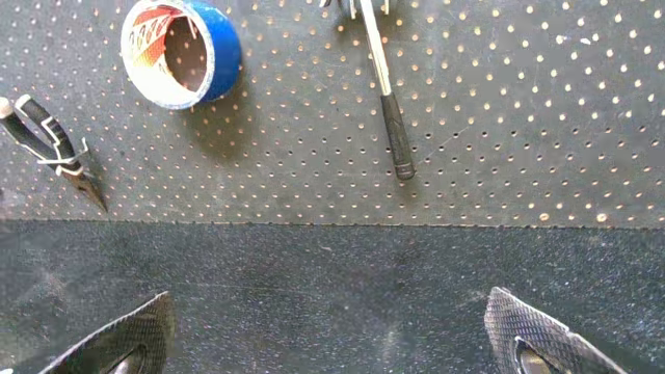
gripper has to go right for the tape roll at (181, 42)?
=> No.
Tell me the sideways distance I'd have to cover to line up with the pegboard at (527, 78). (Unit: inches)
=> Right: 6.5 inches.
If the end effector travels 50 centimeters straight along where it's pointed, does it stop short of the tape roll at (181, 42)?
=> No.
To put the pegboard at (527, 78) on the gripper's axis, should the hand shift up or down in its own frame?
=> Up.
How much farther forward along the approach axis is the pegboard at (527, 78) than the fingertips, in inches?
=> 9.1 inches.
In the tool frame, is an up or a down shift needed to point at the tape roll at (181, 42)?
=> Up.
